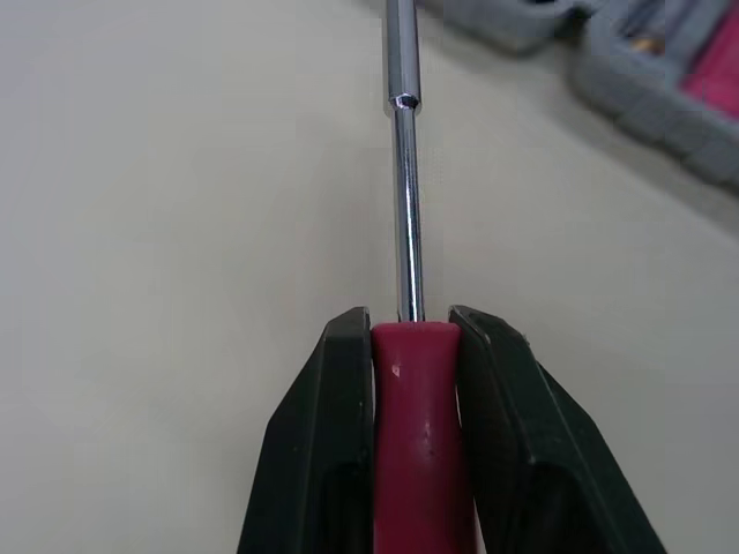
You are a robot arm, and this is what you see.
By my estimate, pixel x=700, y=206 is 14.0 cm from the camera.
Pixel x=659, y=66 is more remote from the camera than pixel x=577, y=435 by 7.5 cm.
The z-distance from the camera to pixel x=402, y=129 is 10.3 cm.
The distance between the camera and pixel x=340, y=405 comes out to 6.4 cm.
